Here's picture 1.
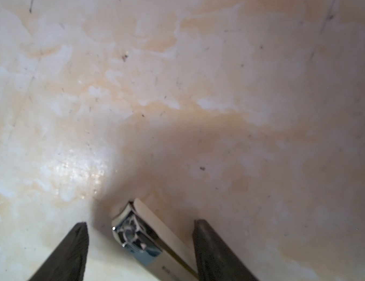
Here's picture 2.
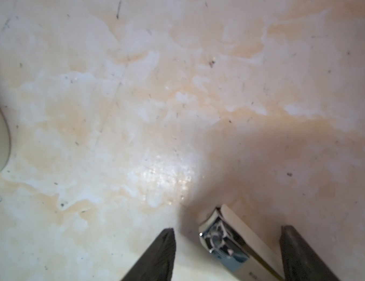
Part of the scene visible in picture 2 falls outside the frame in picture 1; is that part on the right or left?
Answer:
left
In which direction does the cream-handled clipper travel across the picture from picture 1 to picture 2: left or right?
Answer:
right
